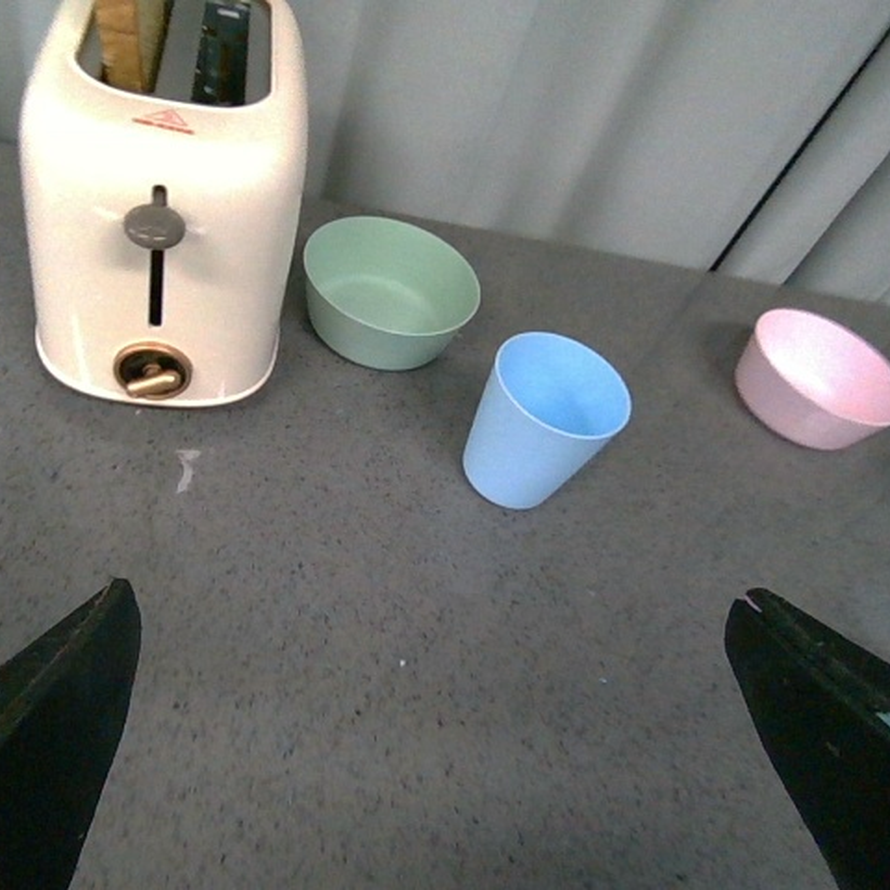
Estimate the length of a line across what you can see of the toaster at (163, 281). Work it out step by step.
Real span ≈ 17.3 cm
Opposite edges: (163, 52), (163, 405)
Span in the image = 405 - 52 = 353 px
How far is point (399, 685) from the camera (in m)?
0.354
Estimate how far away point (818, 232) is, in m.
0.666
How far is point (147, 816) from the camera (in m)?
0.291
